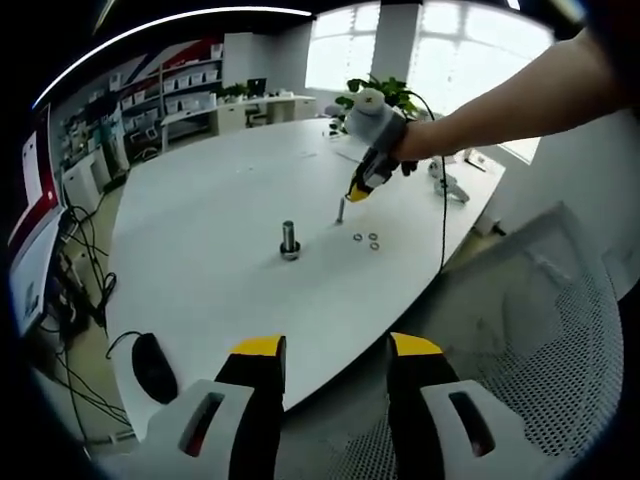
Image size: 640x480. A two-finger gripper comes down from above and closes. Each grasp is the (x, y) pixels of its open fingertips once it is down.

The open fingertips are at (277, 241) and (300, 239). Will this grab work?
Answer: Yes

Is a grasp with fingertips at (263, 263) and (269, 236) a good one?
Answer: No

